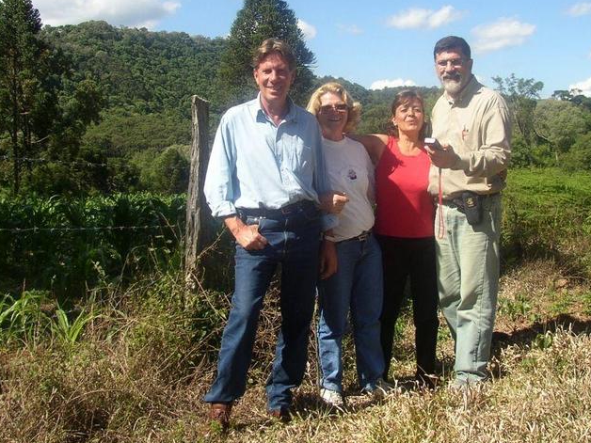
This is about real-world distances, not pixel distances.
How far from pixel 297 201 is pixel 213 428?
1.18m

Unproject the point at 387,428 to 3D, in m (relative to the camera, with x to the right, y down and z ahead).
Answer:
(0.39, 0.89, 2.61)

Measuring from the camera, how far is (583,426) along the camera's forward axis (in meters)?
2.37

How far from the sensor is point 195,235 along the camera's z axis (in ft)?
12.6

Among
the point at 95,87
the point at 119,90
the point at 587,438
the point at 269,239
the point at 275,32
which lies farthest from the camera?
the point at 119,90

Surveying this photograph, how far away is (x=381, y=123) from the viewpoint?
15.2 ft

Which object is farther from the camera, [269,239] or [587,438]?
[269,239]

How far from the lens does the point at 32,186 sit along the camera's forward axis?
24545mm

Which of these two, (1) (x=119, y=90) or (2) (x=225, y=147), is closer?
(2) (x=225, y=147)

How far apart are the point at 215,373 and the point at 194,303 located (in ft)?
1.44

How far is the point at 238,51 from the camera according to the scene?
38.3 m

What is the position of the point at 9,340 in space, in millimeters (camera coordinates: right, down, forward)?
(-1680, 703, 3592)

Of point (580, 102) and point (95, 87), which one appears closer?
point (95, 87)

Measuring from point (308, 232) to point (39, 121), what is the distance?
94.9 feet

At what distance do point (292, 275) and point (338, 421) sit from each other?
0.80m

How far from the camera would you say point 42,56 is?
2884 cm

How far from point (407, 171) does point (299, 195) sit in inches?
34.9

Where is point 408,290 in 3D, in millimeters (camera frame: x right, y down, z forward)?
(1085, 657, 5832)

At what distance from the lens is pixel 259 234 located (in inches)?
114

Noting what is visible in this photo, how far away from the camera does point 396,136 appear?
3.72 metres

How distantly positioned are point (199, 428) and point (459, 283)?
1.67m

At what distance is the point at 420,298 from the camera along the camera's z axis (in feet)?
12.2

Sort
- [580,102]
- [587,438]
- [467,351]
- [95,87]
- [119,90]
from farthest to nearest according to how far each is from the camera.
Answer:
[119,90]
[580,102]
[95,87]
[467,351]
[587,438]
